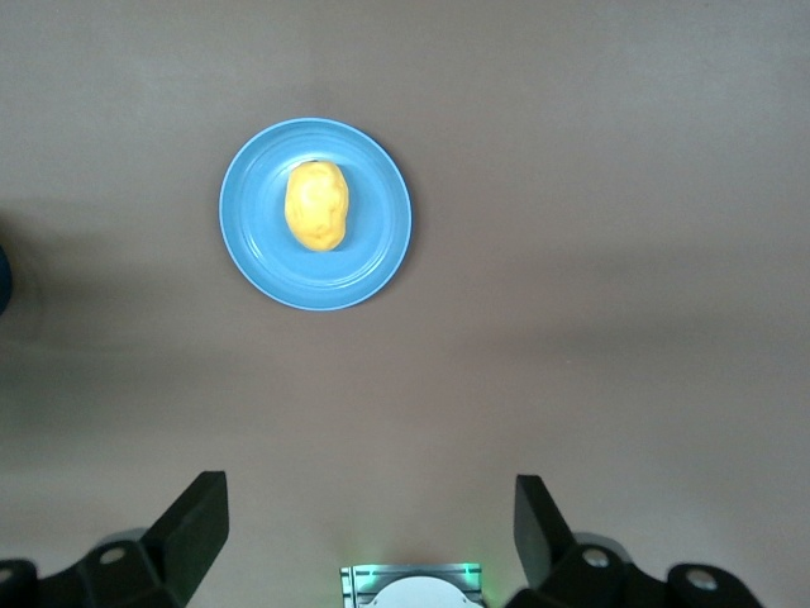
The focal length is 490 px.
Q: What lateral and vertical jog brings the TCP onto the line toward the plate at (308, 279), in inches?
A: left: 3.8; up: 1.8
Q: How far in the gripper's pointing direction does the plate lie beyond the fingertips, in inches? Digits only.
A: 15.2
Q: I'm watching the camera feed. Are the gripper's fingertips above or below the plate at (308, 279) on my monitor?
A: below
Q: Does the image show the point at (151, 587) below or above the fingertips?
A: below
